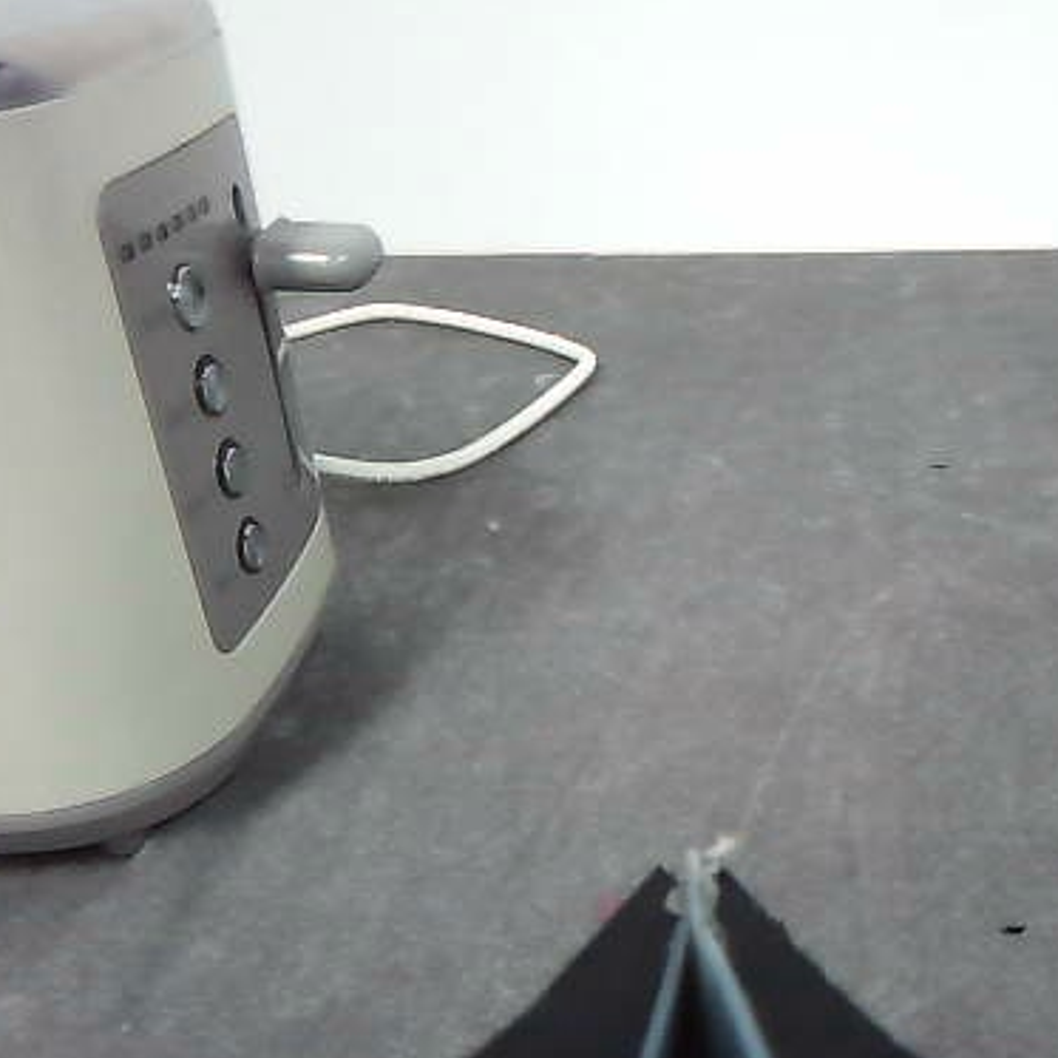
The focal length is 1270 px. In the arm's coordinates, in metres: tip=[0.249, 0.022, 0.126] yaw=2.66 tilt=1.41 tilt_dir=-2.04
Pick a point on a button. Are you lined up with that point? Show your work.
Button: at (188, 299)
Where the gripper would land if lowered vertically: below the image
Error right in the image ≈ -0.116 m
Error up in the image ≈ 0.182 m
Image right, in the arm's axes = (cos(yaw), sin(yaw)) = (cos(2.66), sin(2.66)) = (-0.886, 0.463)
Image up, in the arm's axes = (-sin(yaw), cos(yaw)) = (-0.463, -0.886)
Move = error right · image right + error up · image up = -0.116 · (-0.886, 0.463) + 0.182 · (-0.463, -0.886) = (0.019, -0.215) m
Goal = tip + move = (0.249, 0.022) + (0.019, -0.215) = (0.268, -0.193) m
Length of the move = √(0.019² + (-0.215)²) = 0.216 m
Lined up (within 0.02 m)? 0.216 ≥ 0.02, so no
